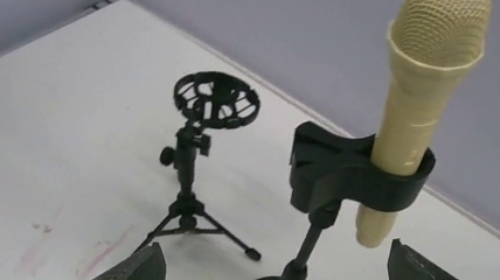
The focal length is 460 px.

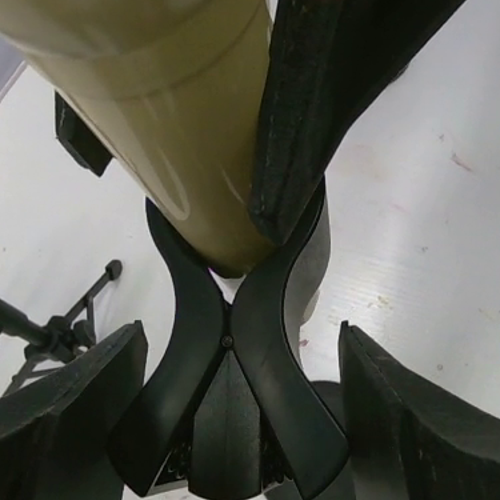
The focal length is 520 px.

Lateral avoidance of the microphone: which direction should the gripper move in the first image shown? Left.
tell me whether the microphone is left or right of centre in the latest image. Left.
